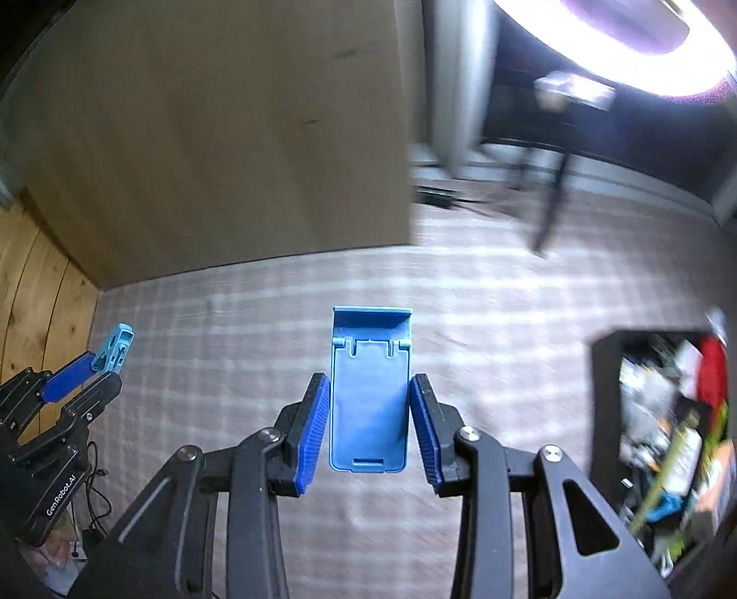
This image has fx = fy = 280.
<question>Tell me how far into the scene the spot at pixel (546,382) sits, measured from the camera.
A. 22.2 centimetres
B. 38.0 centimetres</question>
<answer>A</answer>
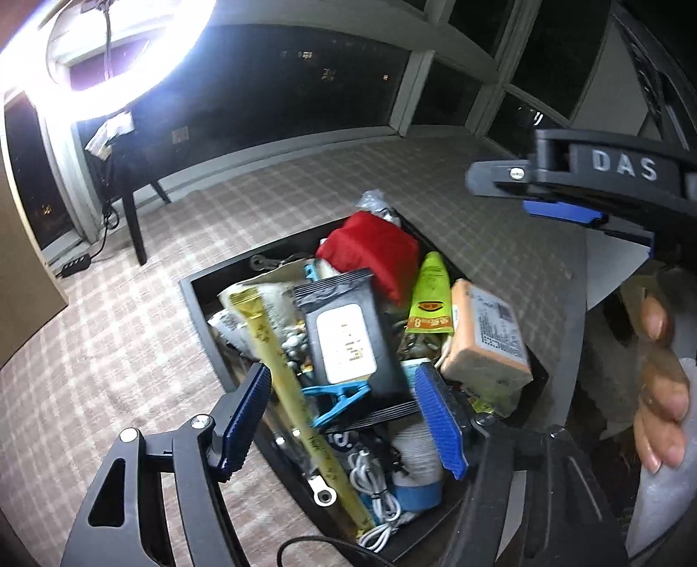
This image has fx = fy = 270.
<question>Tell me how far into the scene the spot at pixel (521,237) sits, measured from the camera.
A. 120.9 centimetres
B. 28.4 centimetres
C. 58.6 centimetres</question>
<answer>C</answer>
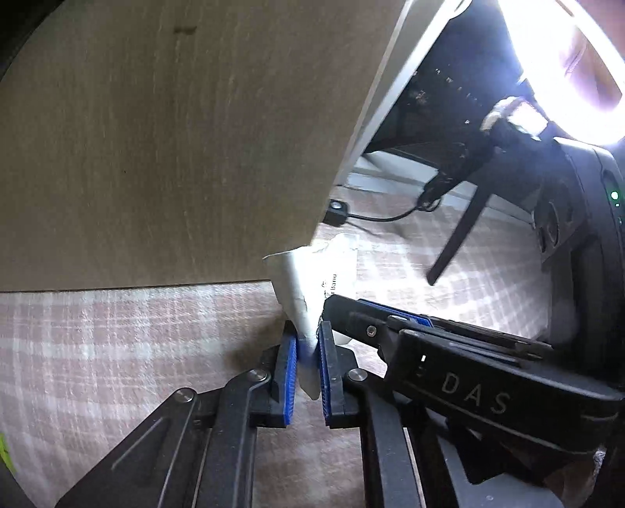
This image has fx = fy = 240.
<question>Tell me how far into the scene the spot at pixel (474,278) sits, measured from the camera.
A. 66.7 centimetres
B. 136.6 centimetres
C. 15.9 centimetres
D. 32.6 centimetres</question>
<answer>D</answer>
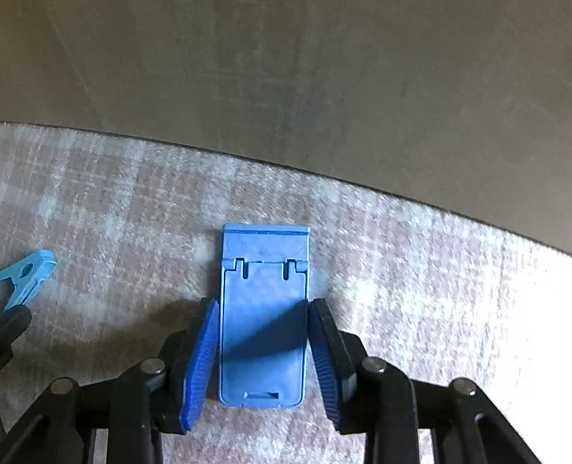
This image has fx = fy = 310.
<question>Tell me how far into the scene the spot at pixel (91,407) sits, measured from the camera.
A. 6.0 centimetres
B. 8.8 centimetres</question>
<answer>A</answer>
